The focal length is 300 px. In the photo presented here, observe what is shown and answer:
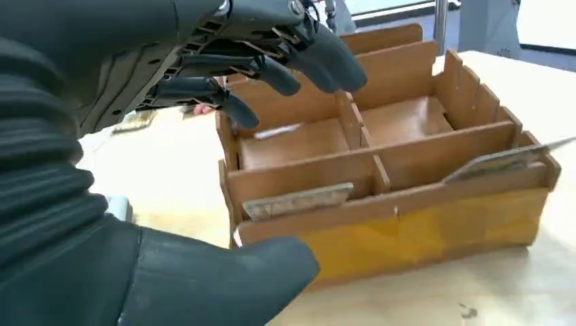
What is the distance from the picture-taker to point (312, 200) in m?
0.160

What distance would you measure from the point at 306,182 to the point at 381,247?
66 mm

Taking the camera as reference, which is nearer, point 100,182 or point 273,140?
point 273,140

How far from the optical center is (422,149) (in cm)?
20.3

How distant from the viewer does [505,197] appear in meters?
0.188

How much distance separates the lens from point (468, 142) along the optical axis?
20.6cm

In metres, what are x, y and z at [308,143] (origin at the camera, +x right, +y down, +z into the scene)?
(0.018, -0.019, 0.259)

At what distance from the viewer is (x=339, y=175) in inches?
7.84

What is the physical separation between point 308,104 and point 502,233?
17.7 centimetres

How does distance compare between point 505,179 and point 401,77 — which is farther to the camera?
point 401,77

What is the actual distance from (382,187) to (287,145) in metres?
0.097

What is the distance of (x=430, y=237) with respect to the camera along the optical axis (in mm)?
197

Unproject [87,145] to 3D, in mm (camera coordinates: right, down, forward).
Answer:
(-361, -35, 531)

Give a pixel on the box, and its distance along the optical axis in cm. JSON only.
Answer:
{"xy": [407, 170], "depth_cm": 20.9}

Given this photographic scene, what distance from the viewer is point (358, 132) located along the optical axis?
223 mm

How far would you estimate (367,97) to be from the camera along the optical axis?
0.922ft

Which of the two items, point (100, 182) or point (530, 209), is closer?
point (530, 209)

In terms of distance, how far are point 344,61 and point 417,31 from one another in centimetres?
18.7
